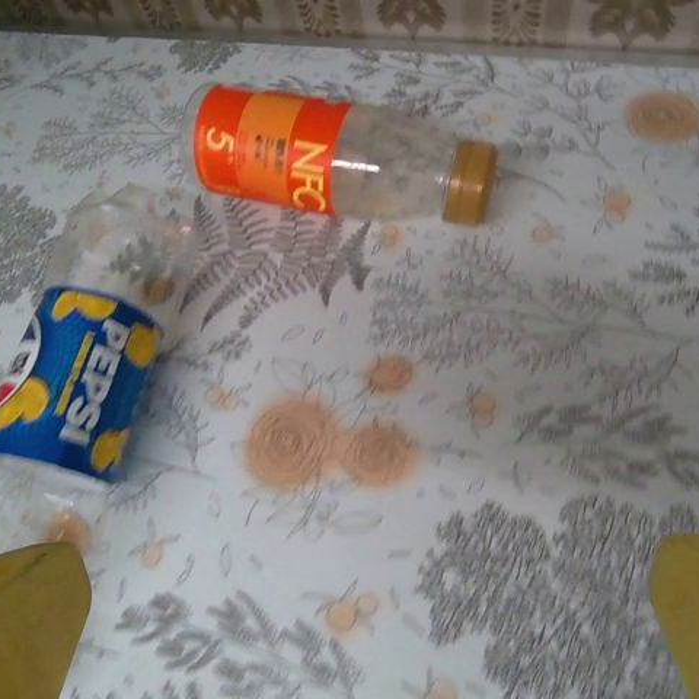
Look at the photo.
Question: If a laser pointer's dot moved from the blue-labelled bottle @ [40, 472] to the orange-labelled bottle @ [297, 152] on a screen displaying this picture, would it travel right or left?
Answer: right

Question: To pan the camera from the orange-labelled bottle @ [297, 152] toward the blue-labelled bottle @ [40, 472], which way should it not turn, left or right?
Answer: right

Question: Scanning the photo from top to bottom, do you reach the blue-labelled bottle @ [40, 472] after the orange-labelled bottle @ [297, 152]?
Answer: yes

